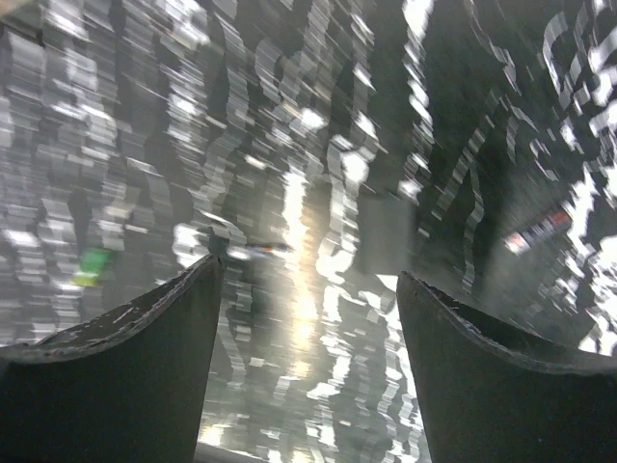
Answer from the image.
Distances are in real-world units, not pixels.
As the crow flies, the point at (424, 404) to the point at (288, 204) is 8.0 inches.
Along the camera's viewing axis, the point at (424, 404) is 4.6 inches out.
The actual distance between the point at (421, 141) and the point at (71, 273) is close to 14.3 inches.
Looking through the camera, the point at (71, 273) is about 15.3 inches away.
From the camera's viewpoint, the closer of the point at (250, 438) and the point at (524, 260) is the point at (524, 260).
